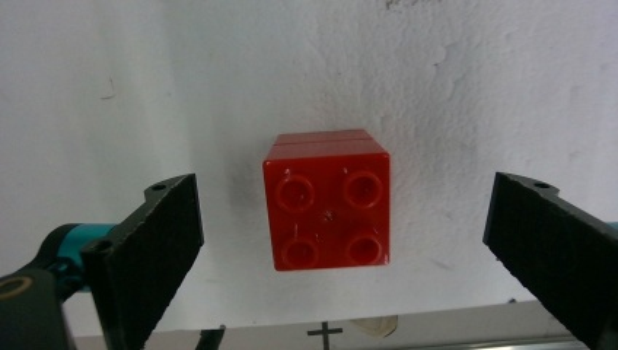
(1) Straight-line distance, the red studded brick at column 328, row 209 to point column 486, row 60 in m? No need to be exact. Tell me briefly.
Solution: Around 0.08 m, point to point.
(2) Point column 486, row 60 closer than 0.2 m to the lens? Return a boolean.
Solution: True
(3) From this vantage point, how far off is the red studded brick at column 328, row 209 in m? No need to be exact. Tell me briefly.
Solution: Estimated at 0.08 m.
